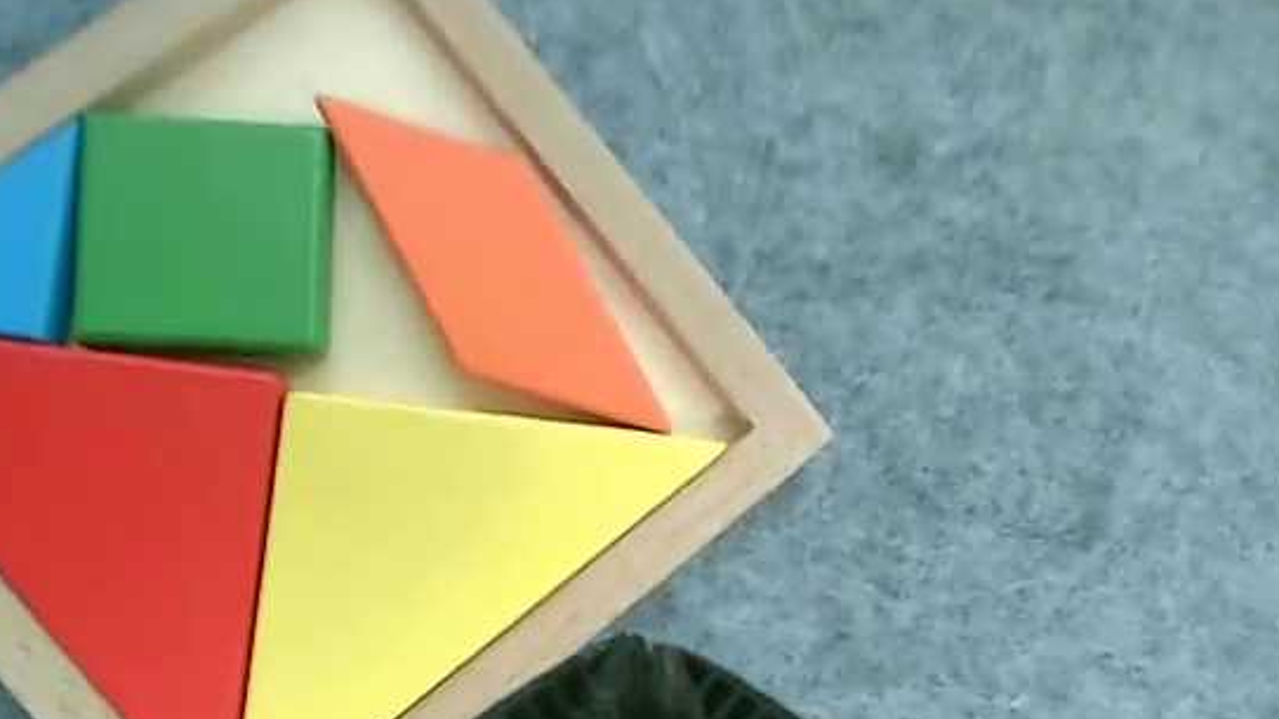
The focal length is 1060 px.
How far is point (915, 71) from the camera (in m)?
0.188
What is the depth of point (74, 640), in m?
0.154
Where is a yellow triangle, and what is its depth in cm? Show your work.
Location: (434, 564)
Opposite edges: (287, 405), (483, 646)
Size in the image = sqrt((483 - 287)^2 + (646 - 405)^2) = 311 px
True size ≈ 4.7 cm
Depth = focal length * true size / size in the image = 1060 * 4.7 / 311 = 16.0 cm
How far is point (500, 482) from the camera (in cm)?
16.4
